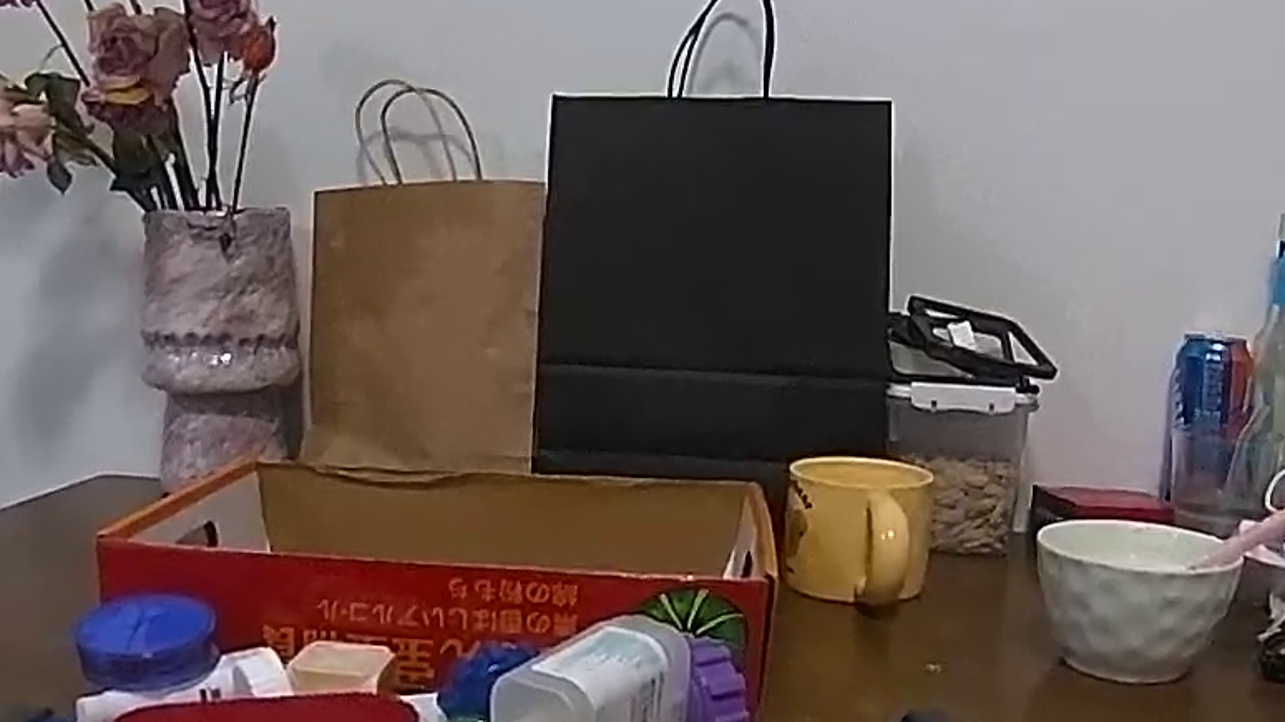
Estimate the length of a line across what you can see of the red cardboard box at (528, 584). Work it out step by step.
Physical size ≈ 32.3 cm
Endpoints: (97, 563), (772, 596)
Size in pixels = √((772 − 97)² + (596 − 563)²) = 676 px
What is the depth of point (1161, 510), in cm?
81.2
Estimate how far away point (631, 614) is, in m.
0.546
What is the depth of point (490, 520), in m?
0.782
